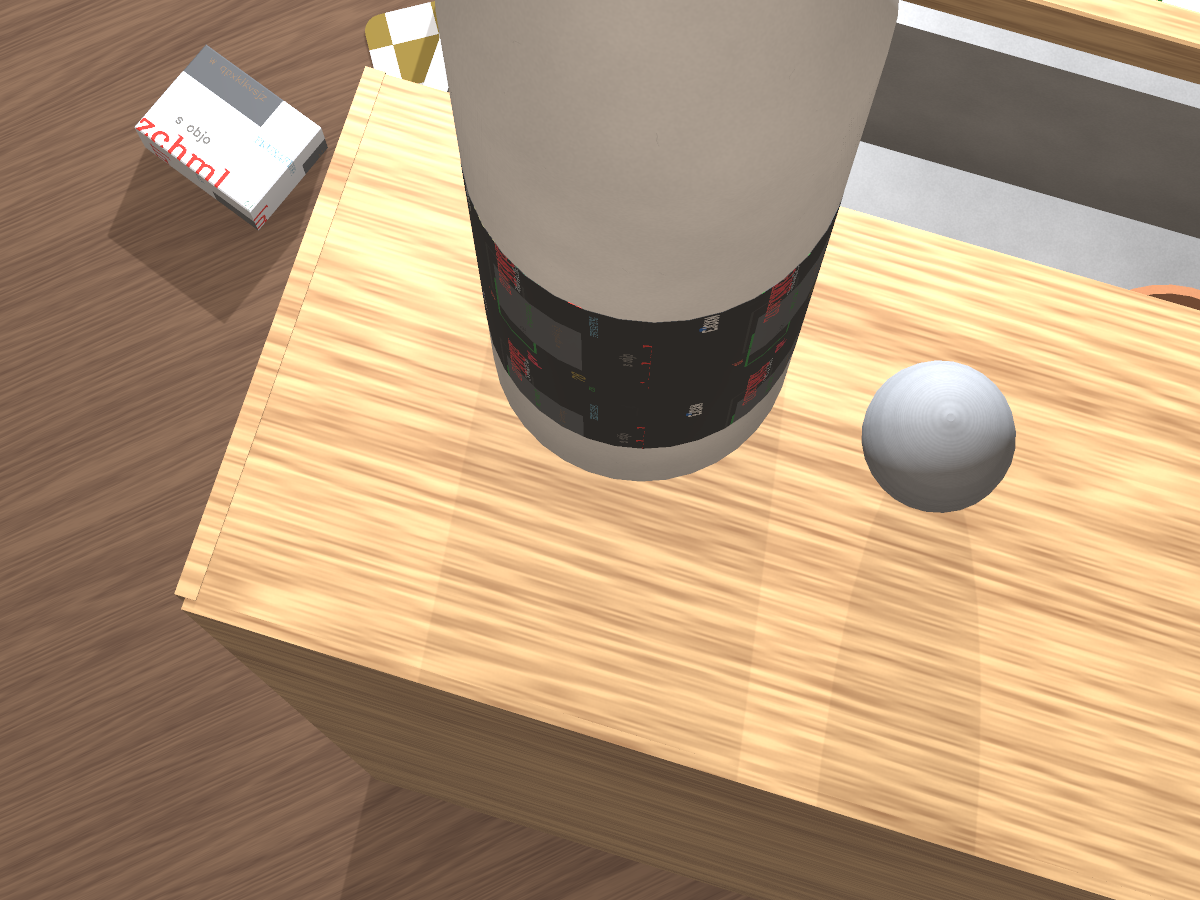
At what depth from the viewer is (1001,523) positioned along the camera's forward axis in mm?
612

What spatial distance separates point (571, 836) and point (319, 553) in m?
0.51

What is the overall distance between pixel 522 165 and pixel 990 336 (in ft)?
0.86

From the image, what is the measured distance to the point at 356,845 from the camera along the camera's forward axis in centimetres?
113.0

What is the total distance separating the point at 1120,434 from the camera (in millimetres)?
619

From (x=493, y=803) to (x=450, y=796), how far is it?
5.9 cm

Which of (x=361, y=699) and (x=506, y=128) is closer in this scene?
(x=506, y=128)

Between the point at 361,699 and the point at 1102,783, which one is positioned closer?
the point at 1102,783

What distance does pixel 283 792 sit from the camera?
3.729ft

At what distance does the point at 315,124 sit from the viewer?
1.20m

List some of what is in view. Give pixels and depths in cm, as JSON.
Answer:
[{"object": "ball", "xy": [938, 436], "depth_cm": 57.5}]

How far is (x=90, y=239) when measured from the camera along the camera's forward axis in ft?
3.97

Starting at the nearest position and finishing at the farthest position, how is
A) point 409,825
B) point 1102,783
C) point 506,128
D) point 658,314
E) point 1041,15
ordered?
point 506,128, point 658,314, point 1102,783, point 1041,15, point 409,825

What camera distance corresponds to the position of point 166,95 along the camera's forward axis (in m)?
1.20

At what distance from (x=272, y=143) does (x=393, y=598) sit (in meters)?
0.64

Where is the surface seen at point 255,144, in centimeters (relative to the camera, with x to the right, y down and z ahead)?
(-19.3, -17.1, 119.2)

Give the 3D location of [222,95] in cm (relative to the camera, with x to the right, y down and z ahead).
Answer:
(-21.3, -20.0, 119.9)

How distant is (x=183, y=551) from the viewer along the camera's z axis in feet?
3.83
